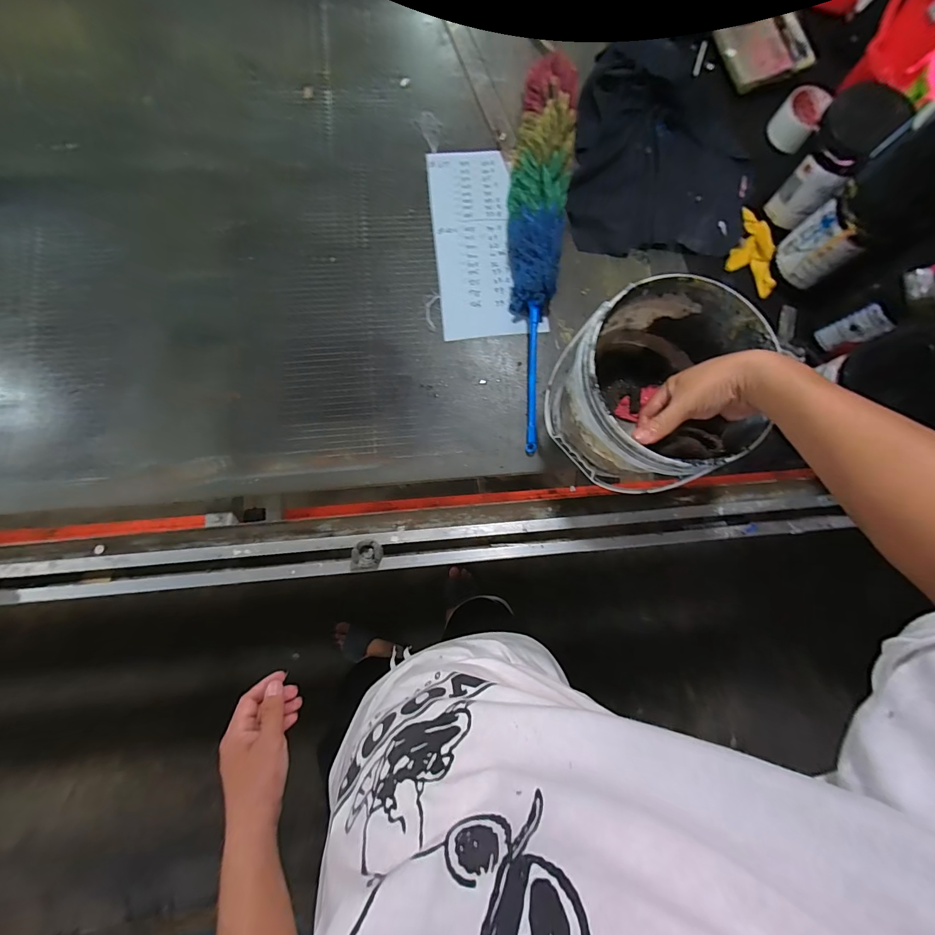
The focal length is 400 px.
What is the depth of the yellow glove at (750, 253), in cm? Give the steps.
Edges: (761, 218), (761, 299)
Real size ≈ 13.7 cm
Apparent size = 299 - 218 = 81 px
Depth = focal length · real size / apparent size = 400 · 13.7 / 81 = 67.7 cm
